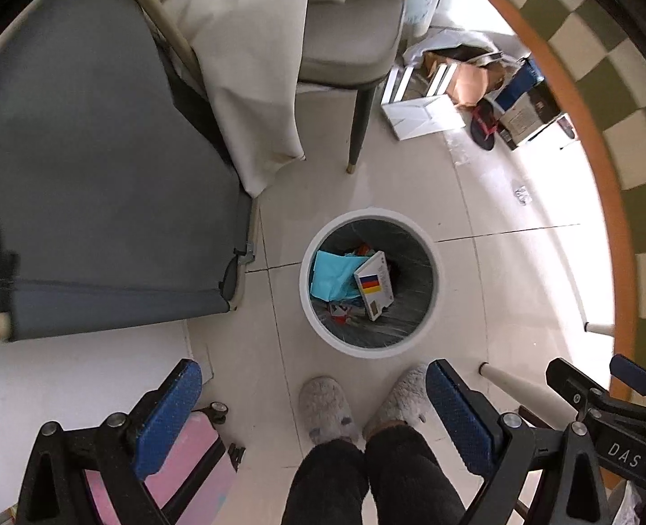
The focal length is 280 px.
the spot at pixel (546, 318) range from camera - 0.679 meters
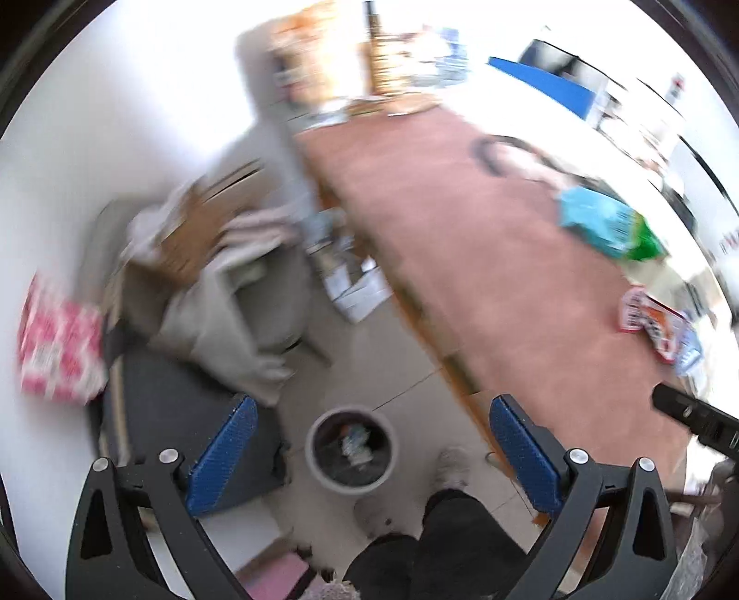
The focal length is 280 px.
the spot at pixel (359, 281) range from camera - 1.111 meters
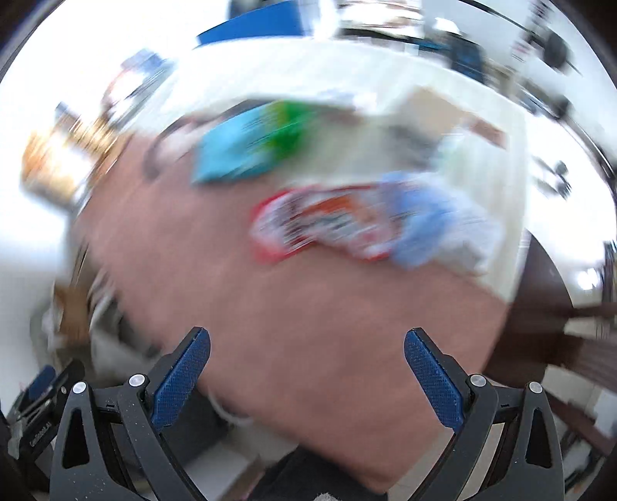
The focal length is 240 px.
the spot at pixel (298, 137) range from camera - 0.280 meters
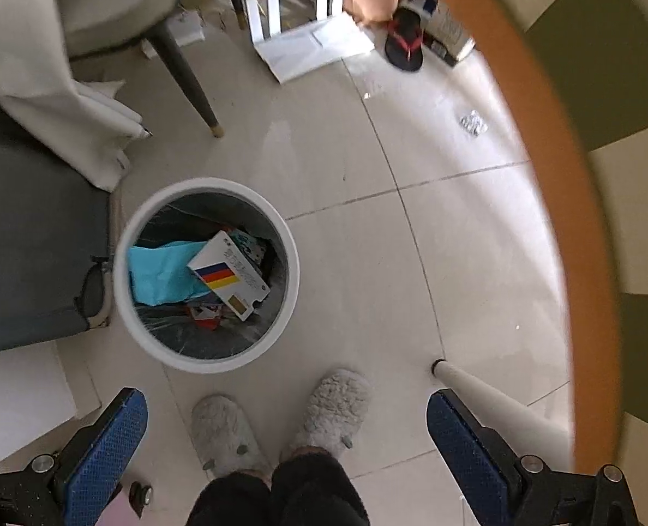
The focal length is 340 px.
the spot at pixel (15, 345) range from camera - 0.334 meters
